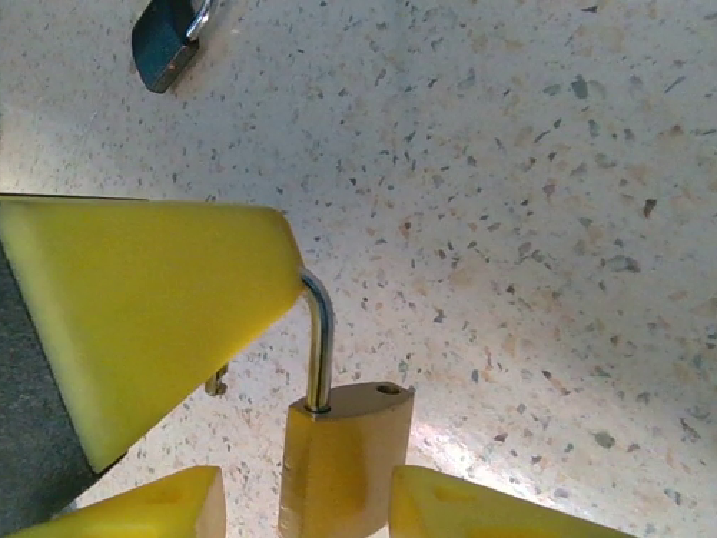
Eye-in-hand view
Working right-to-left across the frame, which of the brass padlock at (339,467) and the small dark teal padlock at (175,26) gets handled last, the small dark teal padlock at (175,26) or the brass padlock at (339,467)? The small dark teal padlock.
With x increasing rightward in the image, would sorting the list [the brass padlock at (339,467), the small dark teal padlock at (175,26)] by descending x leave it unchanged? Yes.
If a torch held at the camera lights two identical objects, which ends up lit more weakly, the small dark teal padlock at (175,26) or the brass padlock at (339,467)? The small dark teal padlock.
